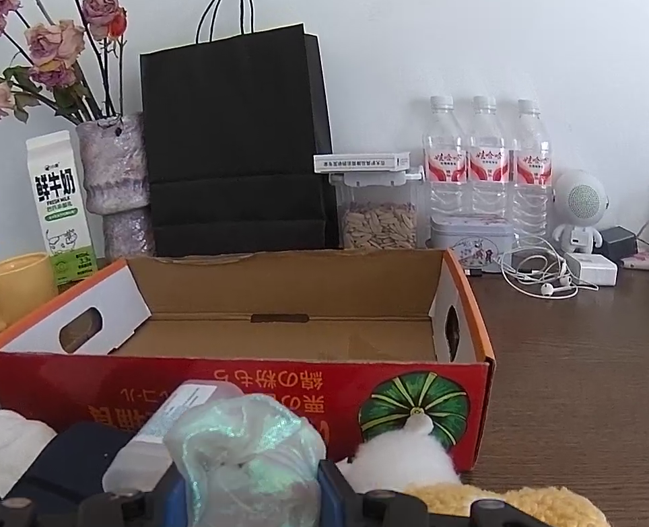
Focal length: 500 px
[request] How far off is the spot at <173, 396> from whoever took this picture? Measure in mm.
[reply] 235 millimetres.
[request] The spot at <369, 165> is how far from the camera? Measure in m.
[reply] 0.570 metres.
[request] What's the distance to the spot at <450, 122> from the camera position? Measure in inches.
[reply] 27.0 inches.
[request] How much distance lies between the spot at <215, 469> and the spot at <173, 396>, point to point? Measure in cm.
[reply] 12.4 centimetres.
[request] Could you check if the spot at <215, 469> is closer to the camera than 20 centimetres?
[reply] Yes.
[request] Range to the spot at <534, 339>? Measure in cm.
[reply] 43.1 centimetres.
